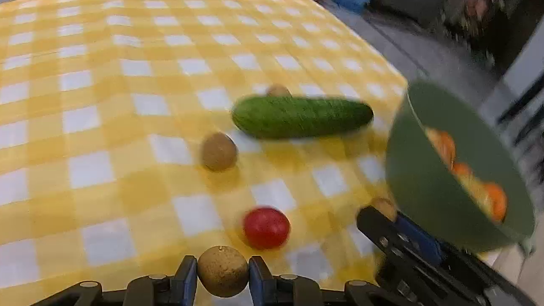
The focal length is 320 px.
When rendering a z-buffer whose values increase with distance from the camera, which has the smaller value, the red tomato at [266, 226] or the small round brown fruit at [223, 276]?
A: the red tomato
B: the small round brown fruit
B
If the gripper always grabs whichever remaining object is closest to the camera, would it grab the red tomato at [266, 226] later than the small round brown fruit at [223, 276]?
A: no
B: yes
B
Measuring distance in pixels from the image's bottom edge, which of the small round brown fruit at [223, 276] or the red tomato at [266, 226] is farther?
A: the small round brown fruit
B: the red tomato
B
